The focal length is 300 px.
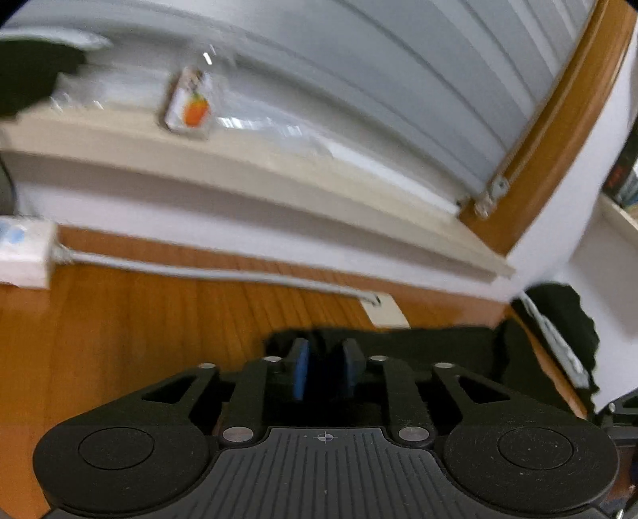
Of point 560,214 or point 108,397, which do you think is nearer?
point 108,397

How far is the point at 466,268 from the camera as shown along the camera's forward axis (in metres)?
0.528

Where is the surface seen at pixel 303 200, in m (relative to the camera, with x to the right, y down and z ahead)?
(-0.014, -0.052, 0.262)

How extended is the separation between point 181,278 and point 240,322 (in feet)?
0.217

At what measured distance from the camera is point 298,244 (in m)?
0.350

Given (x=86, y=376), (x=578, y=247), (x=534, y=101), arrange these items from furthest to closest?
(x=578, y=247) → (x=534, y=101) → (x=86, y=376)

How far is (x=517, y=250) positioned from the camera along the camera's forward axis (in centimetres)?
56.7

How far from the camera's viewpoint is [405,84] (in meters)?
0.322

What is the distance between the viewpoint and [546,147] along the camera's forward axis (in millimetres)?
405

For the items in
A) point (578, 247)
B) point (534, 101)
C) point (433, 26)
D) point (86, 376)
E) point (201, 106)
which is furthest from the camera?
point (578, 247)

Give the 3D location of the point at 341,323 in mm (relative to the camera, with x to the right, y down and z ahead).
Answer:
(22, 65, 303)

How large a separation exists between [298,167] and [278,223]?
3.04 inches

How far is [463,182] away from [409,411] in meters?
0.495

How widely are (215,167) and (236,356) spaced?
5.65 inches

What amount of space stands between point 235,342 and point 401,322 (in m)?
0.219

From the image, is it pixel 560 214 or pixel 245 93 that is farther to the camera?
pixel 560 214

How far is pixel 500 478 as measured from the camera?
38mm

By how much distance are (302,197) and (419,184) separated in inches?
11.58

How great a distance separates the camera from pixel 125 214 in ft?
0.794

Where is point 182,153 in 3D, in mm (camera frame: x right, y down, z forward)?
(-101, -79, 195)

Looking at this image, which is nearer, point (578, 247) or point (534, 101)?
point (534, 101)

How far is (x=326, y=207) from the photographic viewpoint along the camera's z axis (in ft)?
0.901

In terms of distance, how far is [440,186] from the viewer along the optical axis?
19.53 inches
